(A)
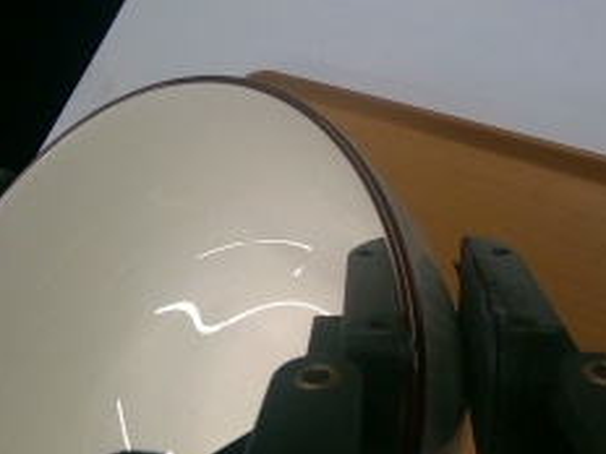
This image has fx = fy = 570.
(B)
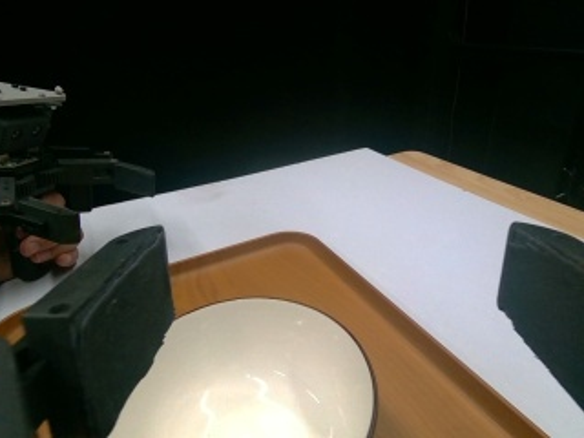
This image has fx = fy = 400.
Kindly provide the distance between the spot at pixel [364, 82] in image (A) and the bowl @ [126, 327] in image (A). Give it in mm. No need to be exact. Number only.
198
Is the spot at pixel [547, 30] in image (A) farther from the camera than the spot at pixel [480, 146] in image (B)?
nope
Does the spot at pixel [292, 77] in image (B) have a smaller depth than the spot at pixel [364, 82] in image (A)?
nope
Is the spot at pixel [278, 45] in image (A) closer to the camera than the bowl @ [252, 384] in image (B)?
nope
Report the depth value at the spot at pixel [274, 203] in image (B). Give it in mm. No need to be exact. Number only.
469
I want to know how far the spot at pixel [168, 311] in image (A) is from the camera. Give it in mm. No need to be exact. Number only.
181
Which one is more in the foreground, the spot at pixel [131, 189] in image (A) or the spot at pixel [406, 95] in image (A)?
spot at pixel [131, 189] in image (A)
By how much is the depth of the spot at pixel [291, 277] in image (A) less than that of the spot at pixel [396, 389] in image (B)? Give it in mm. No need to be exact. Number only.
69
